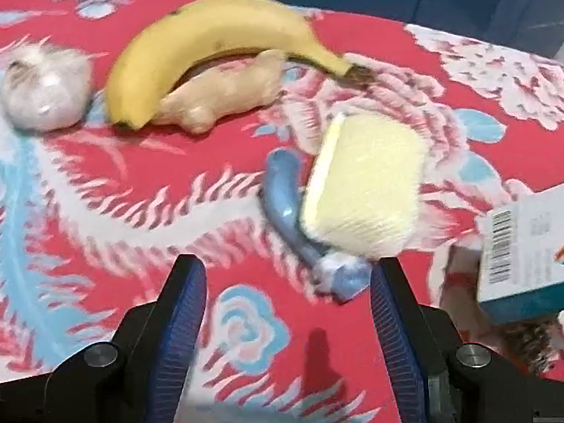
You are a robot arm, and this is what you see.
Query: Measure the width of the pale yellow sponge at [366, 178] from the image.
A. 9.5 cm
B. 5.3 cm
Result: B.
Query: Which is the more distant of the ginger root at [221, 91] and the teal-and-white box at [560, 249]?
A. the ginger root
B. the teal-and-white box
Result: A.
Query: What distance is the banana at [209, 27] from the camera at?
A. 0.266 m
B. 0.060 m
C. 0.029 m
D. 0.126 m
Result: A.
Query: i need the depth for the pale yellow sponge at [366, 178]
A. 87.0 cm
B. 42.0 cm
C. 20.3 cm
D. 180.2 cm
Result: C.
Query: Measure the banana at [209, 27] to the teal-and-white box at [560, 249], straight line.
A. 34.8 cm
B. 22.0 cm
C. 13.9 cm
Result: B.
